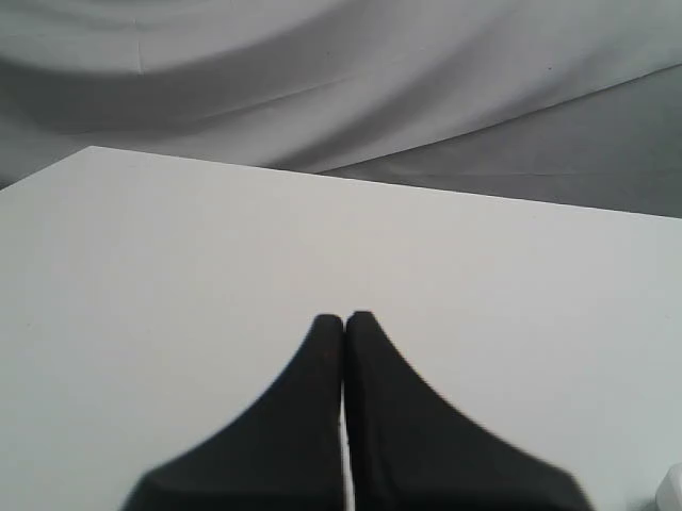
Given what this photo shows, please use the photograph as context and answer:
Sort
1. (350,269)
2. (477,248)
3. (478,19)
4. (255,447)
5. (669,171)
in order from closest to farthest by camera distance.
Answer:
(255,447), (350,269), (477,248), (478,19), (669,171)

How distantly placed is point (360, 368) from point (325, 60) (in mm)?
1110

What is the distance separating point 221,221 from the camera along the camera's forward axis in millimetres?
593

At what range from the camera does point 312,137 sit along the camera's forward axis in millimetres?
1224

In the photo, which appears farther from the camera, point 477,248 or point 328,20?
point 328,20

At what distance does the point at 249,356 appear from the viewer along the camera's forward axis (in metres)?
0.399

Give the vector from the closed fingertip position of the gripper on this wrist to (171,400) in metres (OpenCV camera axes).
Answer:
(-0.115, 0.083, 0.238)

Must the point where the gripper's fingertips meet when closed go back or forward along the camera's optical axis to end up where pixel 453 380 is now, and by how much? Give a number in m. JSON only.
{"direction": "forward", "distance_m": 0.262}

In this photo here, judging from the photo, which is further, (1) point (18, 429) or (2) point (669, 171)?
(2) point (669, 171)

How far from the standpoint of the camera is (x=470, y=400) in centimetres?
36.5

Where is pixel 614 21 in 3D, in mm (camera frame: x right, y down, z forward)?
(549, -419, 1057)

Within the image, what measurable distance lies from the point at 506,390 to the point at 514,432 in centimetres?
3.7

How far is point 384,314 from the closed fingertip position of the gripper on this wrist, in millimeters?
334

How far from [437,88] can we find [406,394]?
1.132 m

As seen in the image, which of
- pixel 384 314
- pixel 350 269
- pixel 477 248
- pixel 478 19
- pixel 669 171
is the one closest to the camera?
pixel 384 314

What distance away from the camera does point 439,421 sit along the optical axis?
2.87 inches

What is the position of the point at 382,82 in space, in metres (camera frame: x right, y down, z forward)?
(0.094, -0.325, 1.143)

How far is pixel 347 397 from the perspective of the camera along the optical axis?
4.09 inches

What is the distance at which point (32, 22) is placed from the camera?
112.4cm

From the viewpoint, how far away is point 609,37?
1071 mm

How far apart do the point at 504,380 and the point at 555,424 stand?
0.045m

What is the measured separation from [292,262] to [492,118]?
31.73 inches

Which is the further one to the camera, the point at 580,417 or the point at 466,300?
the point at 466,300

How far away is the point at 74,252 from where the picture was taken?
0.522 metres

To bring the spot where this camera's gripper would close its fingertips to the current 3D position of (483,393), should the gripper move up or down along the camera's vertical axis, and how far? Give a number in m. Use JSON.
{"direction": "down", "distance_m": 0.082}

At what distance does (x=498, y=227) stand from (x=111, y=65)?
37.32 inches

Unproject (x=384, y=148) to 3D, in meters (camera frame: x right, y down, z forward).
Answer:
(0.106, -0.196, 1.231)
